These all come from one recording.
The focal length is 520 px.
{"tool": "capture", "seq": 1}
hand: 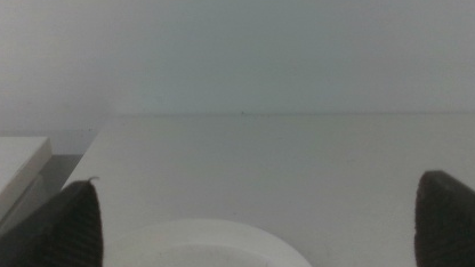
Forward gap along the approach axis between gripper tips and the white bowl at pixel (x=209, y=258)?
About 0.232 m, forward only.
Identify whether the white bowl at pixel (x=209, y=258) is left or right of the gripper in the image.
Left.
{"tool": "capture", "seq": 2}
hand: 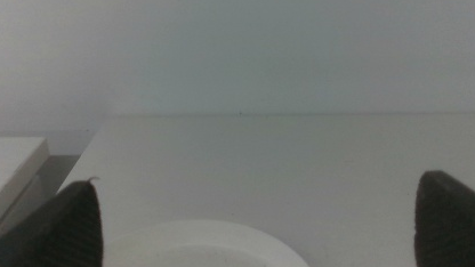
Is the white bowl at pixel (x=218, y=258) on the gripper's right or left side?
Easy: left.
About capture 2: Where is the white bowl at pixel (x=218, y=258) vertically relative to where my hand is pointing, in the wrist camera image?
Offset is 0.205 m down.
